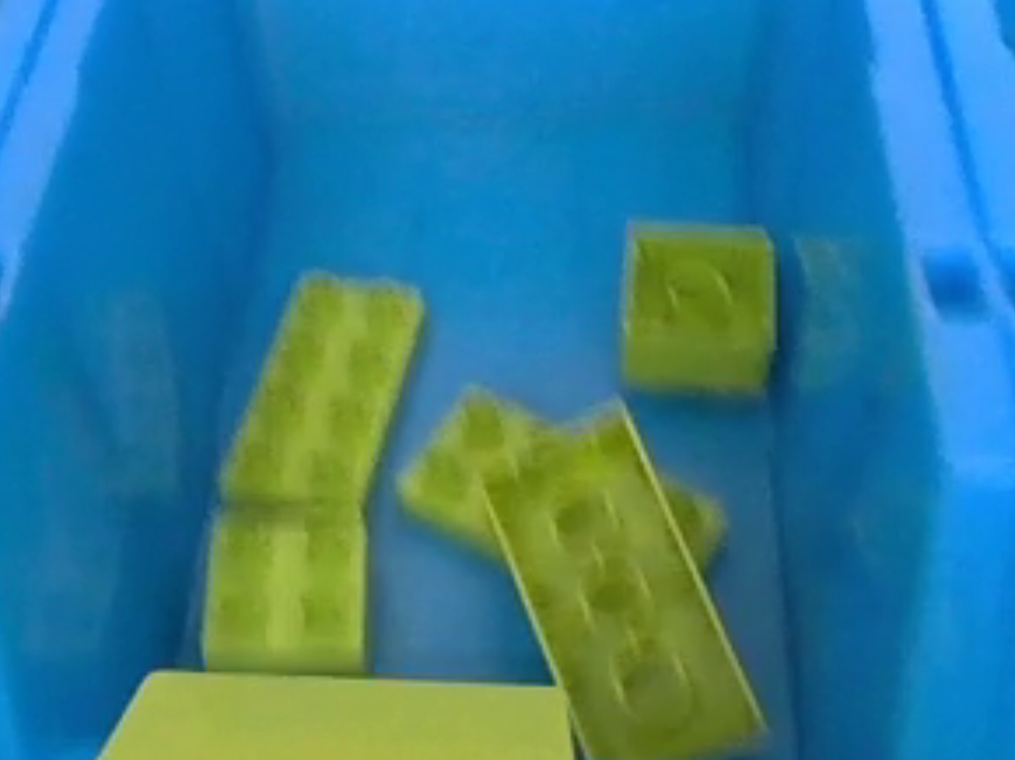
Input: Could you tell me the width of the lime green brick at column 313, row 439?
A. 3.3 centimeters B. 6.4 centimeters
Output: A
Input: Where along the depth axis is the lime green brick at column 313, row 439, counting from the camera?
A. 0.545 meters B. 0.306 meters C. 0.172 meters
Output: B
